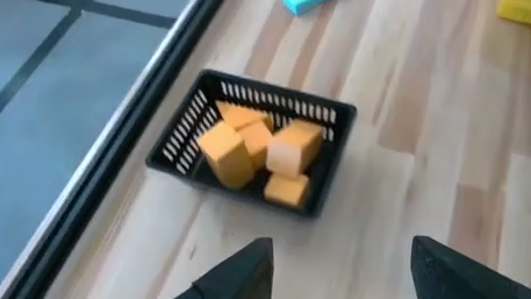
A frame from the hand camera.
Operator: In this picture, how far from the camera is the black basket in cm?
Robot: 34.9 centimeters
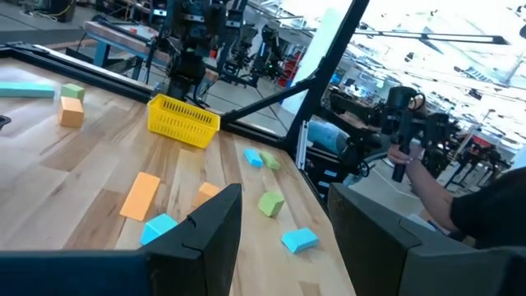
Operator: In this picture, how far from the camera is the orange block @ (x=141, y=194) in cm?
Robot: 33.7 centimeters
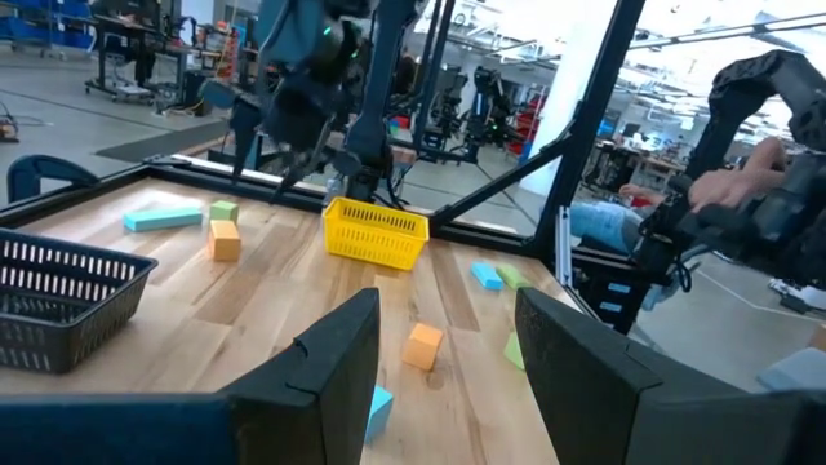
Operator: In this picture, how far from the camera is the light green block @ (x=225, y=208) in cm?
Robot: 58.8 centimeters
